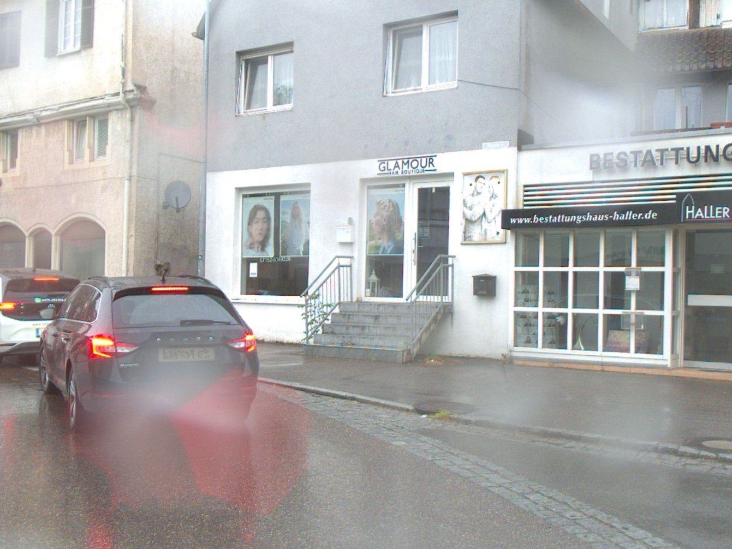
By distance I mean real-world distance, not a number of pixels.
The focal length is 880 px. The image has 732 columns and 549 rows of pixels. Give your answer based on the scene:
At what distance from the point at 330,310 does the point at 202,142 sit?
8.02 m

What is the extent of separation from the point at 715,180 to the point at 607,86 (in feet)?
25.3

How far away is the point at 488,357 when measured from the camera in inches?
633

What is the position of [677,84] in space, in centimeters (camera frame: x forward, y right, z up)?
(2398, 838, 486)

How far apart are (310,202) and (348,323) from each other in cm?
325

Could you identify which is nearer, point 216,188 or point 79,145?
point 216,188

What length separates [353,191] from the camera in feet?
58.4

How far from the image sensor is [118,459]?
7751mm

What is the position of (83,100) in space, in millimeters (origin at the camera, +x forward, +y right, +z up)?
(22533, -7244, 4265)

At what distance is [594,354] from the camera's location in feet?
48.1

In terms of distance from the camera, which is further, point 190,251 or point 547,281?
point 190,251

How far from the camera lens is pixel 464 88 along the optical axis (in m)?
16.5

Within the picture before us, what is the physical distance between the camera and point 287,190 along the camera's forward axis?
19.0 metres

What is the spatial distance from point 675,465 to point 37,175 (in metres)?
20.7

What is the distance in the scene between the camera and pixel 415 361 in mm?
15141

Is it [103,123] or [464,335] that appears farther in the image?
[103,123]

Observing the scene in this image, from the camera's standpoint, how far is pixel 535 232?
16141 millimetres

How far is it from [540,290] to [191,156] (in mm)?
11602

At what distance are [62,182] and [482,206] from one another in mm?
12635

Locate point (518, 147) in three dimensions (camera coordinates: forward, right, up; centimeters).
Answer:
(1587, 272, 217)

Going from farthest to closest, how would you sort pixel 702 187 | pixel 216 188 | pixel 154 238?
pixel 154 238 → pixel 216 188 → pixel 702 187

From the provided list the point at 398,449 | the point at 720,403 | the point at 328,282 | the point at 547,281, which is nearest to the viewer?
the point at 398,449

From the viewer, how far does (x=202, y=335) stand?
26.7 feet
